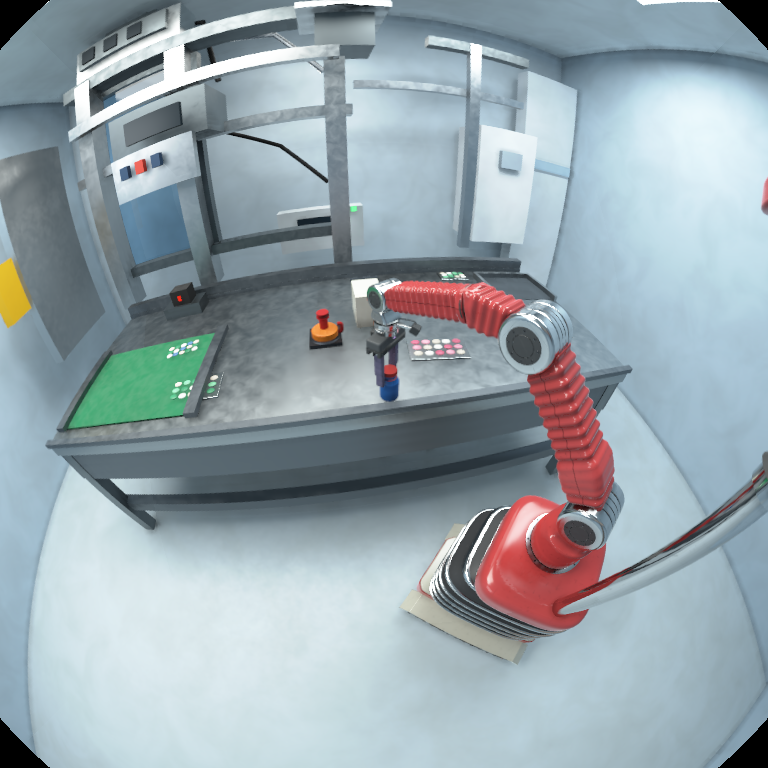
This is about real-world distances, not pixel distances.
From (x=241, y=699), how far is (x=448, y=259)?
8.760ft

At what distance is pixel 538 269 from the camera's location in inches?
114.84

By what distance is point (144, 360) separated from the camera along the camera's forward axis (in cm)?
117.8

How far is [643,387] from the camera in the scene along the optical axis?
6.383 ft

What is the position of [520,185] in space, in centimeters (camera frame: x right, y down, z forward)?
(118.3, -172.0, 208.9)

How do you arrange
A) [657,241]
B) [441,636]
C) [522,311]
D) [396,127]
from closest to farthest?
[522,311] → [441,636] → [657,241] → [396,127]

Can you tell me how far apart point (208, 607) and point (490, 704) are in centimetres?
143.1

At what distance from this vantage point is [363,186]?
7.793 ft

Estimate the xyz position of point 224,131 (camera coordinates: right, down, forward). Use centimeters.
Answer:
(-92.7, -146.7, 118.1)

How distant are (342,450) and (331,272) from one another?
3.629 feet

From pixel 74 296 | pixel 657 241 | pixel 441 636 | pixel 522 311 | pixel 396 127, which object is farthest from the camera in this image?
pixel 396 127

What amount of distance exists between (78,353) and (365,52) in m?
3.331

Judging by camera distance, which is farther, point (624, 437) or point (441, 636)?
point (624, 437)

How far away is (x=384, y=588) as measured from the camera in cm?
124.7

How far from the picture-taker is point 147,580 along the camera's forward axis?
3.653 feet

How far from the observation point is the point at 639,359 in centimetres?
196.1

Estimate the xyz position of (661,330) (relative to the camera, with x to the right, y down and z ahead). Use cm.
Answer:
(217.3, -41.9, 168.1)

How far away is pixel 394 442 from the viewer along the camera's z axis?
3.620 feet

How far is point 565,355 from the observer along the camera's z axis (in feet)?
1.457

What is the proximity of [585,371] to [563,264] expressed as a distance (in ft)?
7.524

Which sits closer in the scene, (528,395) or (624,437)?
(528,395)

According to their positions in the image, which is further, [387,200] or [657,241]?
[387,200]

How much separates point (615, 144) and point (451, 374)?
2.697m
